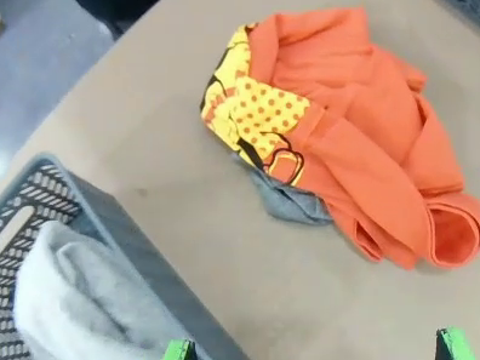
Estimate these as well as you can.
<question>With pixel x increasing to the right, is the image centre's x minus the orange T-shirt at (373, 136)'s x-coordinate negative or positive?
A. positive
B. negative</question>
<answer>B.</answer>
<question>If something struck the orange T-shirt at (373, 136) on its left as seen in the photo, would the orange T-shirt at (373, 136) move toward the middle or the edge of the frame?
A. the middle
B. the edge</question>
<answer>B.</answer>
